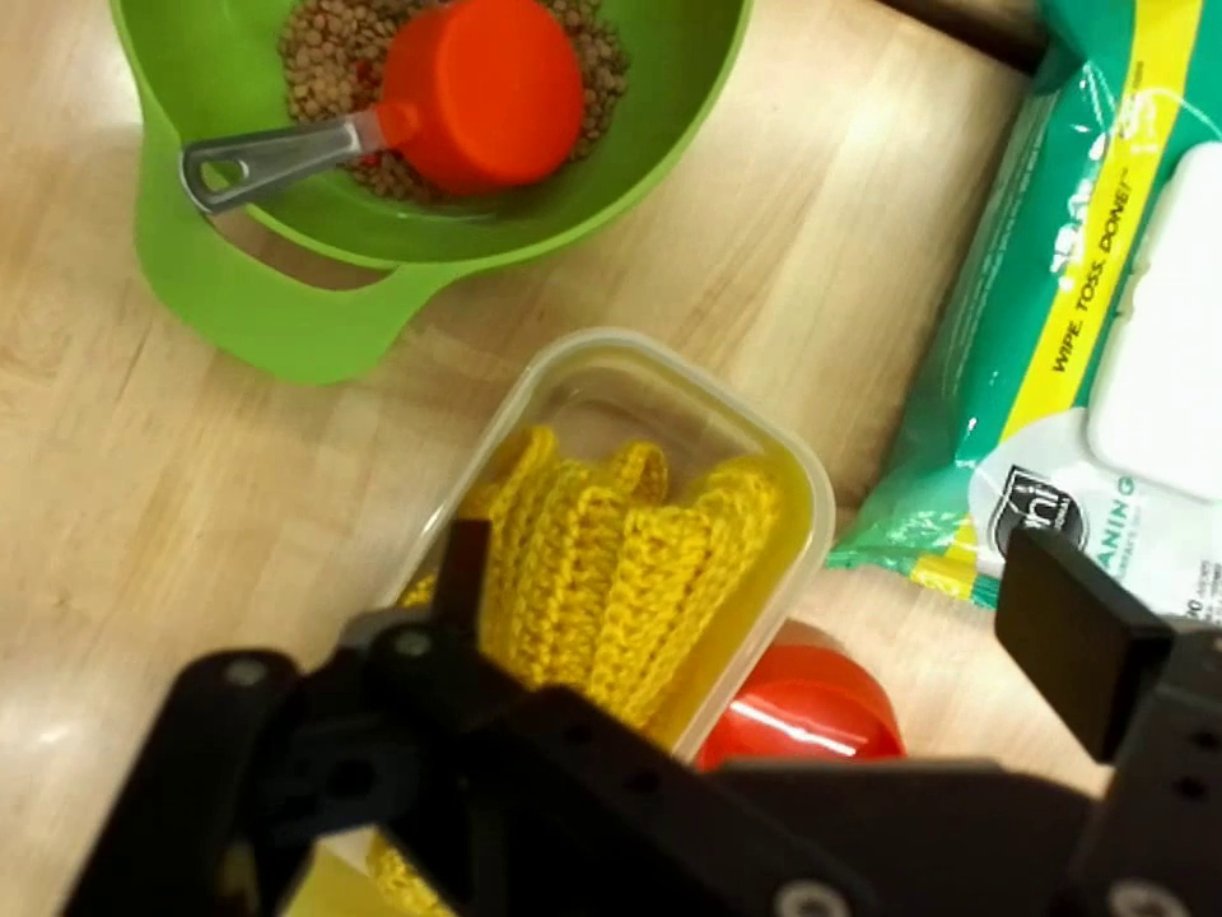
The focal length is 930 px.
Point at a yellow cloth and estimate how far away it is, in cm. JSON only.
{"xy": [616, 571], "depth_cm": 25.6}
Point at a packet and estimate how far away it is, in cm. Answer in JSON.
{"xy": [1171, 74], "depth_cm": 30.3}
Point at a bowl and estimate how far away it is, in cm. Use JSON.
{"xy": [311, 333], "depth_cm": 27.8}
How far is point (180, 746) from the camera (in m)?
0.094
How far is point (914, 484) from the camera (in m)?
0.317
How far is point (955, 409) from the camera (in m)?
0.315
